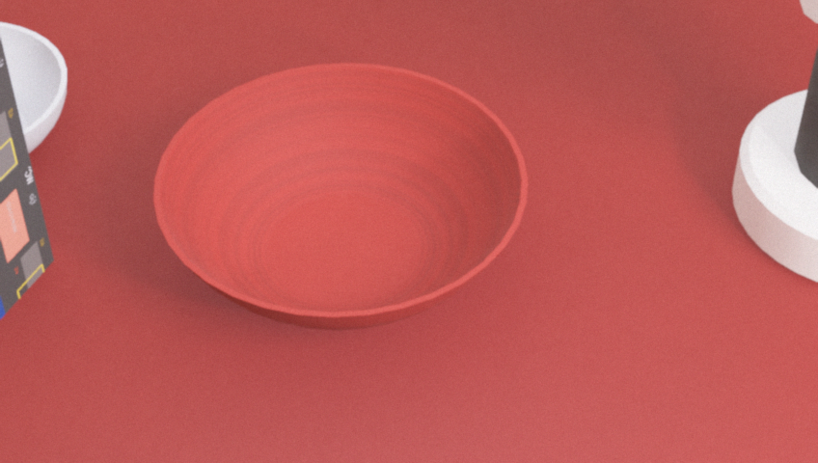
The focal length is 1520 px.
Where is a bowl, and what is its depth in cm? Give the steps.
Pixel: (340, 194)
Opposite edges: (154, 184), (524, 208)
Span in pixels = √((524 − 154)² + (208 − 184)²) = 371 px
Real span ≈ 18.2 cm
Distance from the camera = focal length × real span ÷ span in pixels = 1520 × 18.2 ÷ 371 = 74.6 cm
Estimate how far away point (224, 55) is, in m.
0.905
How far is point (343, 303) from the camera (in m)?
0.755
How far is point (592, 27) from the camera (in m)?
0.923
